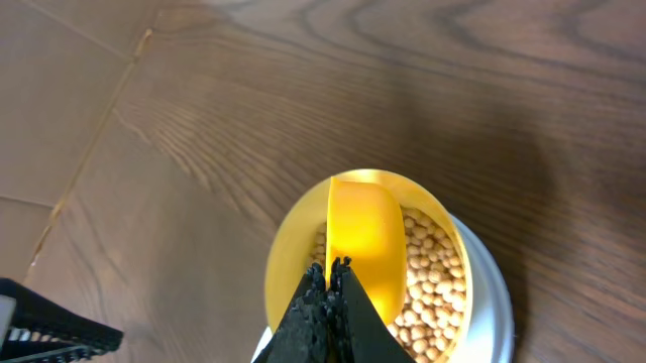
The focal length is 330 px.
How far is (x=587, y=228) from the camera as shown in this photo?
18.3 centimetres

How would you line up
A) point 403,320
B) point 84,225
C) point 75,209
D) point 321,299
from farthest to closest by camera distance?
1. point 75,209
2. point 84,225
3. point 403,320
4. point 321,299

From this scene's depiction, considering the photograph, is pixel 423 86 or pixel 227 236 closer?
pixel 423 86

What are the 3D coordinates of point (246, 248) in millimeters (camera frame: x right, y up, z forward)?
(-77, -72, 344)

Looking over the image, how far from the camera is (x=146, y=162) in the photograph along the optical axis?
0.550 meters

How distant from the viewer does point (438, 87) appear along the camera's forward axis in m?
0.267

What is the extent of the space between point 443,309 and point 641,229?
0.368 feet

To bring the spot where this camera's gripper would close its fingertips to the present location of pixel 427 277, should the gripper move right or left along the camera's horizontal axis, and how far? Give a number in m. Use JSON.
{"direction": "right", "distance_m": 0.060}

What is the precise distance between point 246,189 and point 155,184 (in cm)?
21.9

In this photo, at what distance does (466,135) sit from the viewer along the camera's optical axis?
0.241m

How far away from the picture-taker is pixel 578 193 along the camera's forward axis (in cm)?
19.1

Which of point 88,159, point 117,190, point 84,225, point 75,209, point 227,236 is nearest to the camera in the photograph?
point 227,236

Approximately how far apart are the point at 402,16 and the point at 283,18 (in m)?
0.187

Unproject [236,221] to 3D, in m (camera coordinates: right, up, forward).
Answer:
(-0.093, -0.047, 0.367)

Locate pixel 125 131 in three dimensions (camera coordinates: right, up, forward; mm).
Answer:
(-388, 96, 650)

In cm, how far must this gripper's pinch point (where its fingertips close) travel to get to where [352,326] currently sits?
3.2

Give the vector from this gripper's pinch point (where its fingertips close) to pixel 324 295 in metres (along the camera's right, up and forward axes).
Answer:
(0.001, 0.006, -0.014)

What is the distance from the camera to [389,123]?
0.936ft

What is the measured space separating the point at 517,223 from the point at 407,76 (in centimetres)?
15.3

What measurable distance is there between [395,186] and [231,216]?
246 millimetres

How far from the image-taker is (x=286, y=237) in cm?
20.7

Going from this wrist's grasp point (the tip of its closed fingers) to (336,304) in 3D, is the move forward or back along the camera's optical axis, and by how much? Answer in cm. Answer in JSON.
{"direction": "back", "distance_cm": 1.9}

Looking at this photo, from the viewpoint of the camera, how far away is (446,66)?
26.9 cm

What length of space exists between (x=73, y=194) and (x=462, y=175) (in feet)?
2.690

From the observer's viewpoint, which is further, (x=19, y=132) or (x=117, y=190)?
(x=19, y=132)

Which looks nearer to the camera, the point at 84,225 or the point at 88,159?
the point at 84,225

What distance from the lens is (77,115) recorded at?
0.719m
